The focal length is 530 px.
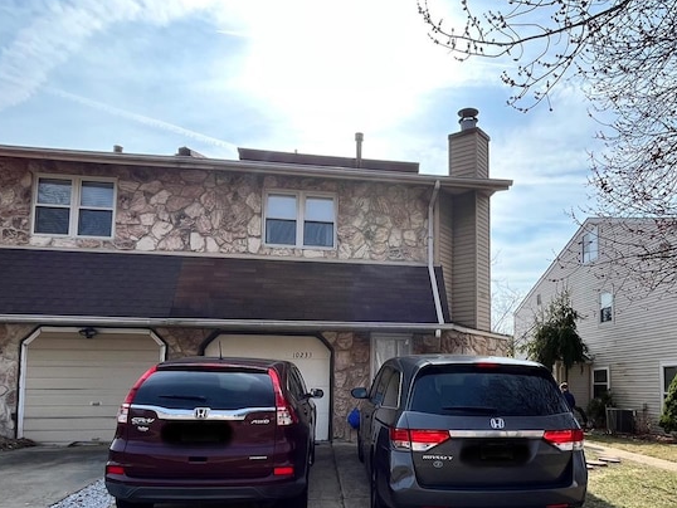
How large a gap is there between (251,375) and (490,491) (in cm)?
257

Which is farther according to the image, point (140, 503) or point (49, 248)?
point (49, 248)

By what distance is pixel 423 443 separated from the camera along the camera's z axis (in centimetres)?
421

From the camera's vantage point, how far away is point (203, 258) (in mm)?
11397

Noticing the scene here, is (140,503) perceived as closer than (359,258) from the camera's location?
Yes

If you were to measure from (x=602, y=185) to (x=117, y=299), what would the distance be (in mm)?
8573

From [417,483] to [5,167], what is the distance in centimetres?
1125

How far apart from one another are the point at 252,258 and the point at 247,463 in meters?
6.99

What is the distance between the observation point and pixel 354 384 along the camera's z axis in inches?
414

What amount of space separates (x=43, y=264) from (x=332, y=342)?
575cm

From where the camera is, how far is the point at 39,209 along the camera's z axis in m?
11.9

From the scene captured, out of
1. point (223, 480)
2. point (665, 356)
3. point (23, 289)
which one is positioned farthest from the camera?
point (665, 356)

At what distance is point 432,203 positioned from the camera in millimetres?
11592

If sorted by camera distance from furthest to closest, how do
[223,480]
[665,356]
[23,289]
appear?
[665,356]
[23,289]
[223,480]

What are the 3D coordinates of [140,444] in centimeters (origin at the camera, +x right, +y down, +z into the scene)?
(-175, 175, 480)

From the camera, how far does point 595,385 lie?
59.9 feet

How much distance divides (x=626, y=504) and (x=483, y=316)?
6.05m

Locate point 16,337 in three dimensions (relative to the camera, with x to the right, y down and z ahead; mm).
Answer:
(-6169, 1765, 11062)

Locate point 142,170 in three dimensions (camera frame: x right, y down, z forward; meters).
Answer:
(-3.93, -1.57, 11.99)

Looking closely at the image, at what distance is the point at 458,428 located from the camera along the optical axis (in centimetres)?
418

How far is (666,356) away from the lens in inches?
580

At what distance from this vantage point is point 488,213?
12.1 metres

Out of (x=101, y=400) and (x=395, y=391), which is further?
(x=101, y=400)
